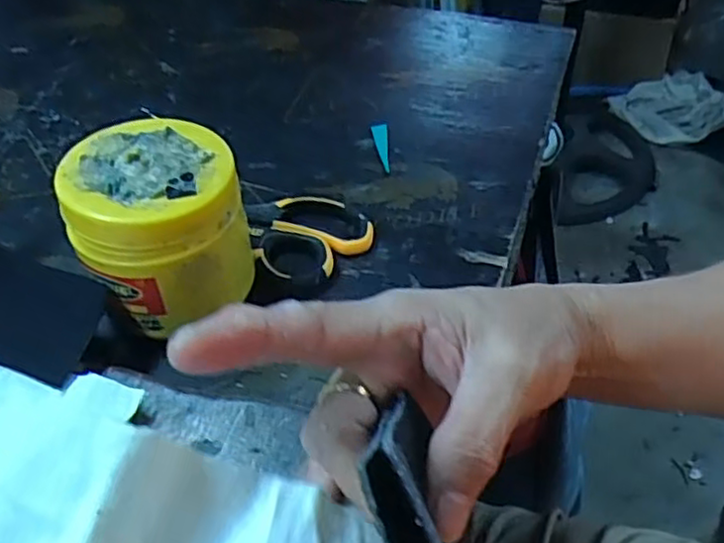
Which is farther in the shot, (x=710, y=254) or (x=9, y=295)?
(x=710, y=254)

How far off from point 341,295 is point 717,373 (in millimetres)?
214

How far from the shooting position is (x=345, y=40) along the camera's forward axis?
2.188 ft

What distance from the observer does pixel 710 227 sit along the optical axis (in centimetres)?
151.6

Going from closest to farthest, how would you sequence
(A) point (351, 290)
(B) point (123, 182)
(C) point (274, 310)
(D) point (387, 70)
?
(C) point (274, 310)
(B) point (123, 182)
(A) point (351, 290)
(D) point (387, 70)

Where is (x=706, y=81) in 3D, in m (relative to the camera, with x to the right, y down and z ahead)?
(0.868, -0.478, 1.751)

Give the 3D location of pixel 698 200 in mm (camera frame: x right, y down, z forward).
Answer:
(759, -160, 1567)

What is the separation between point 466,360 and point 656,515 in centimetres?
99.8

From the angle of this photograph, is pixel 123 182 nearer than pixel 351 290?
Yes

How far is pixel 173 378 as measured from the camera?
396mm

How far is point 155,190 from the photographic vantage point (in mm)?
356

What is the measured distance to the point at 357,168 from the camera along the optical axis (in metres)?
0.521

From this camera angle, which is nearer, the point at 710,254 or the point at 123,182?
the point at 123,182

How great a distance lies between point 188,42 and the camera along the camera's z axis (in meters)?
0.672

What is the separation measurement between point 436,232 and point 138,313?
0.200 m

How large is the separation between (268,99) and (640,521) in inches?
34.86

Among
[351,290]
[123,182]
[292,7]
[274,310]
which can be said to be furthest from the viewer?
[292,7]

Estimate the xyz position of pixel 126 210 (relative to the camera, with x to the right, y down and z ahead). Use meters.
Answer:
(-0.118, -0.030, 0.346)

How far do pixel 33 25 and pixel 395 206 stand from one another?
1.594ft

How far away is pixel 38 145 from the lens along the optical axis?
562mm

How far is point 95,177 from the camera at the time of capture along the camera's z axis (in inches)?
14.17

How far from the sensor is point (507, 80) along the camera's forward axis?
1.956 ft

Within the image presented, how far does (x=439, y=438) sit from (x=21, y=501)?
0.126 meters
